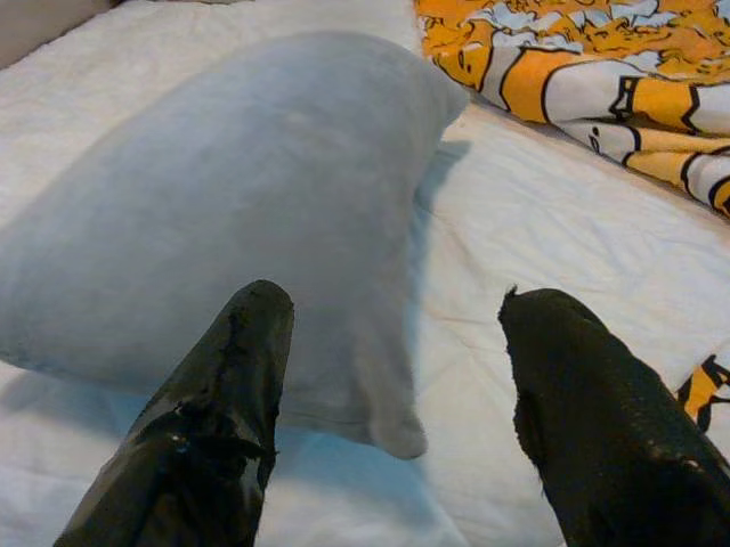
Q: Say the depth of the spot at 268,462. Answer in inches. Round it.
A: 3in
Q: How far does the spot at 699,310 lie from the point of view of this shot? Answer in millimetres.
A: 335mm
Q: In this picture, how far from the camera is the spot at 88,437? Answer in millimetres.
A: 286mm
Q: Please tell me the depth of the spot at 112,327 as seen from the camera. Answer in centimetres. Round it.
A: 20cm
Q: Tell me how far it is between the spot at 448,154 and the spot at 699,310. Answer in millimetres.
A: 277mm
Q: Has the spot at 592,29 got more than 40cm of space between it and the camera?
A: yes
